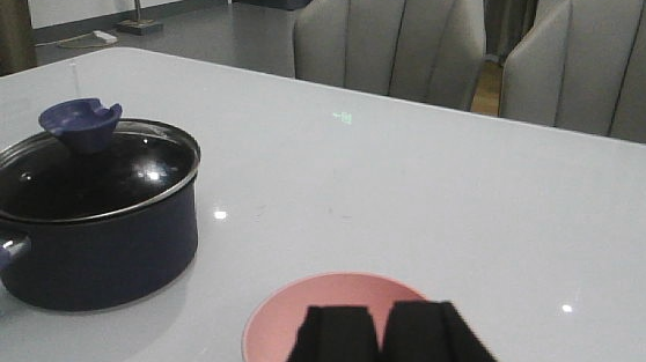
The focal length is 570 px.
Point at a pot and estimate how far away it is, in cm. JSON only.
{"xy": [98, 230], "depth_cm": 42.3}
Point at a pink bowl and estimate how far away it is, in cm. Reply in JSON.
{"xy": [269, 338], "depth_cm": 38.3}
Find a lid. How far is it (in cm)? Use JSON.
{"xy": [52, 182], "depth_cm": 46.8}
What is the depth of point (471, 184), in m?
0.699
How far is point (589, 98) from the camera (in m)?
1.264
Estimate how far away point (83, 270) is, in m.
0.436
